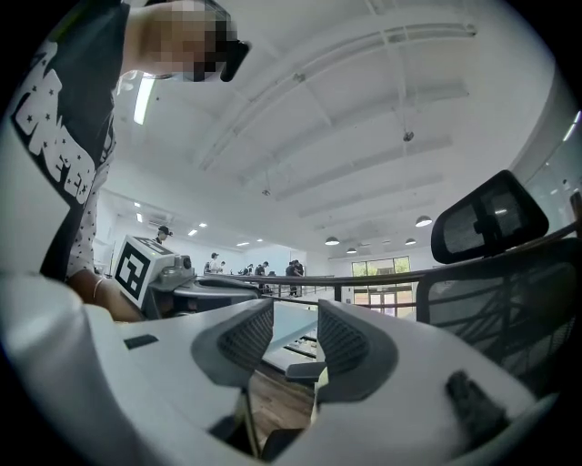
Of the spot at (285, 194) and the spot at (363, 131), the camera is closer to the spot at (363, 131).
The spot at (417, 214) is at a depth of 457 cm.
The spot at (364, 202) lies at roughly 459 cm from the camera.
